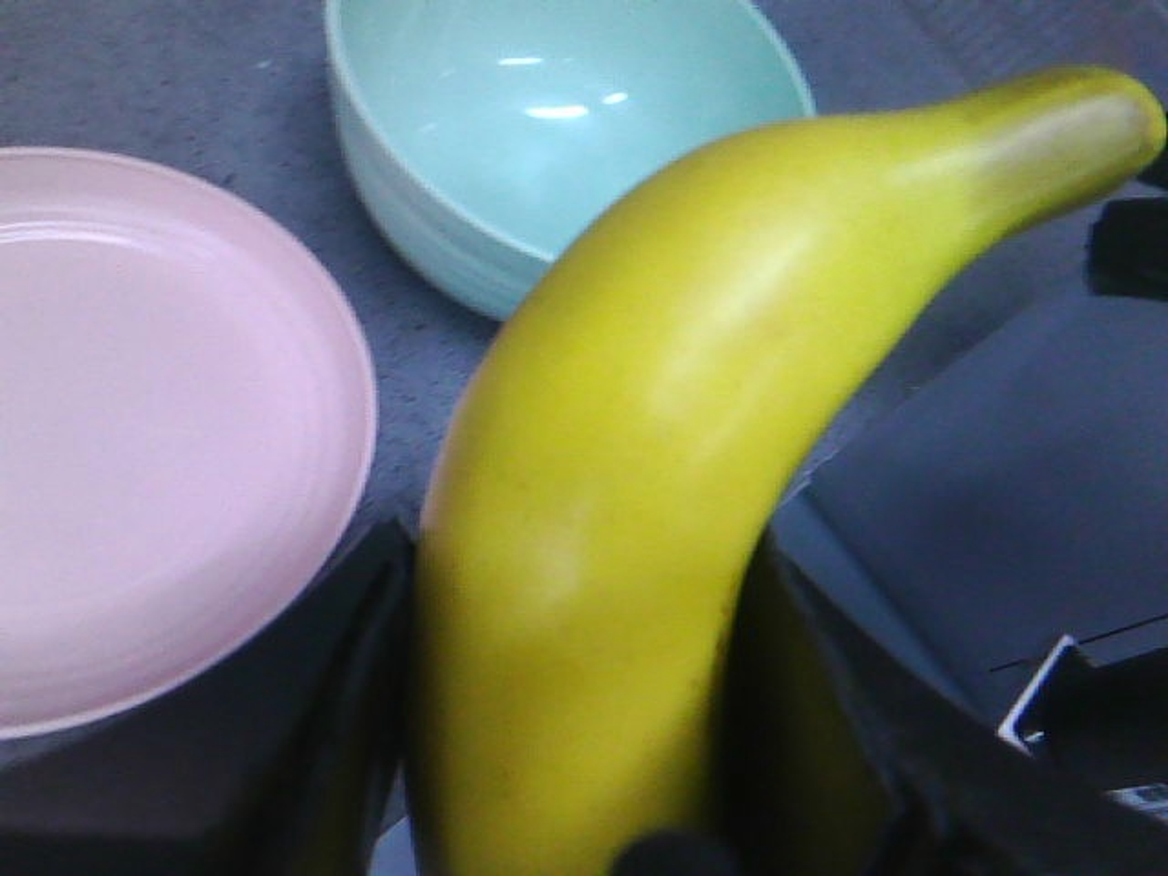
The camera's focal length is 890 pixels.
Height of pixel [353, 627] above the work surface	0.220 m.
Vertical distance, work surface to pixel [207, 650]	0.021 m.
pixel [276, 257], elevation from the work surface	0.021 m.
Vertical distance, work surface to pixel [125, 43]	0.000 m.
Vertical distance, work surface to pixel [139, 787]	0.238 m.
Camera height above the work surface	0.313 m.
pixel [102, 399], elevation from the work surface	0.000 m.
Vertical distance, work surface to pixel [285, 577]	0.018 m.
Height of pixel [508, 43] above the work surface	0.037 m.
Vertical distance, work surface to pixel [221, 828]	0.244 m.
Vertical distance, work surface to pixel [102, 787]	0.237 m.
